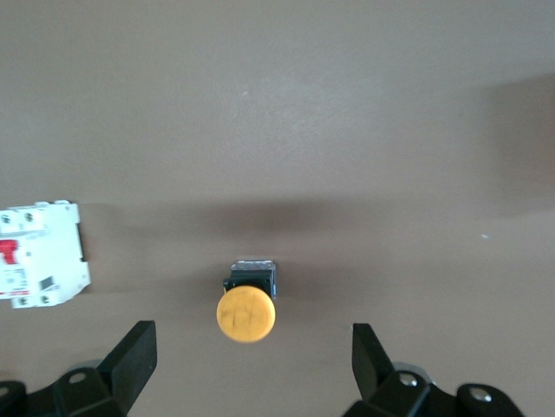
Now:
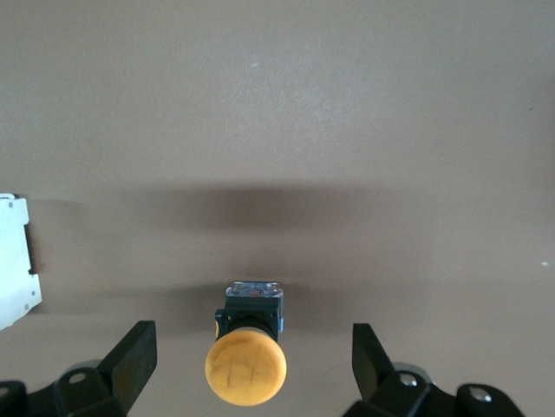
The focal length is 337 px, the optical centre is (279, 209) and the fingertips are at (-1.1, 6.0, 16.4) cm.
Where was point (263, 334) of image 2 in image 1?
[257, 289]
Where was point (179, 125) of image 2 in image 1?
[190, 142]
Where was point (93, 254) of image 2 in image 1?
[129, 245]
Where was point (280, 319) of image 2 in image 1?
[273, 285]
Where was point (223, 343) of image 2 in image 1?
[228, 295]
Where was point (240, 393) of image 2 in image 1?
[242, 331]
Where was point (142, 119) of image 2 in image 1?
[162, 139]
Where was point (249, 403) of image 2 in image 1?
[249, 339]
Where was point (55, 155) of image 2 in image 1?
[98, 169]
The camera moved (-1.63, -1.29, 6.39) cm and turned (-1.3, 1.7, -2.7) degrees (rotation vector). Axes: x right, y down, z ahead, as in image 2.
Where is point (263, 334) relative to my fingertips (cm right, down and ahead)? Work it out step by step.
Same point in image 1: (257, 289)
Lens distortion: small
Corrected for the turn = (257, 289) rotated by (1.3, -1.7, 2.7) degrees = (244, 280)
Parallax in y = 280 − 334 = -54 px
Pixels from centre = 280 − 209 = 71 px
Depth = (focal length × move down − pixels from centre × move ahead) ÷ parallax = (337 × (-1.29) − 71 × 6.39) ÷ (-54) = (-434.73 − 453.69) ÷ (-54) = -888.42 ÷ (-54) = 16.5 cm
Right of the camera = (x − centre x) × depth ÷ focal length = (263 − 279) × 16.5 ÷ 337 = -0.8 cm
Down from the camera = (y − centre y) × depth ÷ focal length = (334 − 209) × 16.5 ÷ 337 = 6.1 cm
Offset = (right, down, depth) − fingertips = (-0.8, 6.1, 16.5) − (-1.1, 6.0, 16.4) = (0.3, 0.1, 0.1) cm
Would the fingertips close on that exact spot? yes
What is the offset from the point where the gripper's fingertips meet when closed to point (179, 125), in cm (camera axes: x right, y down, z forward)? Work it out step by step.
Same point in image 1: (190, 142)
Lens distortion: small
Corrected for the turn = (190, 142) rotated by (1.3, -1.7, 2.7) degrees = (182, 129)
Parallax in y = 129 − 125 = 4 px, too small to triangulate
Depth ≈ 21.3 cm
Right of the camera = (x − centre x) × depth ÷ focal length = (179 − 279) × 21.3 ÷ 337 = -6.3 cm
Down from the camera = (y − centre y) × depth ÷ focal length = (125 − 209) × 21.3 ÷ 337 = -5.3 cm
Offset = (right, down, depth) − fingertips = (-6.3, -5.3, 21.3) − (-1.1, 6.0, 16.4) = (-5.2, -11.3, 4.9) cm
Would the fingertips close on that exact spot? no
